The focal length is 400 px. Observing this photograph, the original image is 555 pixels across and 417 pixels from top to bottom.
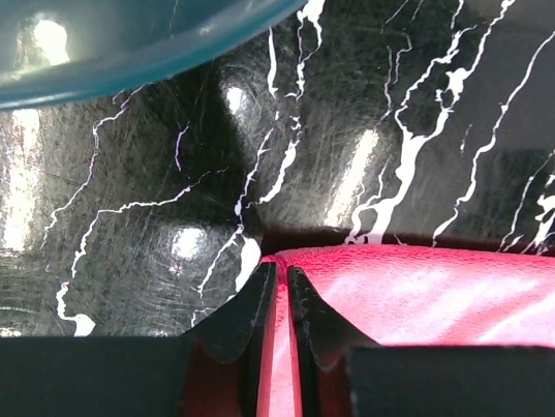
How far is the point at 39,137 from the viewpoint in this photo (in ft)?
0.411

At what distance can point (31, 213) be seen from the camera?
13.5 cm

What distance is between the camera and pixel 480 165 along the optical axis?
6.95 inches

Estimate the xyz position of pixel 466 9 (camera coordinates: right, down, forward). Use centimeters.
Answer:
(6.7, -7.0, 14.2)

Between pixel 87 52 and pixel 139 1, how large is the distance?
0.82 inches

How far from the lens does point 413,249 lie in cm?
18.3

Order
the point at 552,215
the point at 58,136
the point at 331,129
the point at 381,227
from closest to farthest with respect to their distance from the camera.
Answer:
1. the point at 58,136
2. the point at 331,129
3. the point at 381,227
4. the point at 552,215

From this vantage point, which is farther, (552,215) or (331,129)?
(552,215)

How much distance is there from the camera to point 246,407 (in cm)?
7.7

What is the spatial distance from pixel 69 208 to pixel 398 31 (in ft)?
0.419

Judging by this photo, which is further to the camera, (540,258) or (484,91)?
(540,258)

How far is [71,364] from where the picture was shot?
1.28 inches

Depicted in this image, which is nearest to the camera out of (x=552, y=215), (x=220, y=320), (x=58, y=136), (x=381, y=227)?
(x=220, y=320)

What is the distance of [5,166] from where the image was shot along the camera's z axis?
126mm

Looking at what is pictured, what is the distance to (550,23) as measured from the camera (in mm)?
153

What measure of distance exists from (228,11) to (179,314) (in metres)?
0.117

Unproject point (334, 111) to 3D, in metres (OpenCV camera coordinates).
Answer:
(0.021, -0.035, 0.147)

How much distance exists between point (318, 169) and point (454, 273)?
91mm

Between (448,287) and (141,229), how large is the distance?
0.146m

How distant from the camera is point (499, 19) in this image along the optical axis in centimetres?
14.7

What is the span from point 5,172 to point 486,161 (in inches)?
7.27

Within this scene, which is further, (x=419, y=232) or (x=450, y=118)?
(x=419, y=232)

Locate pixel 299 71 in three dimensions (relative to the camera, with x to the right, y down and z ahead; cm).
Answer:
(0.7, -4.6, 13.7)
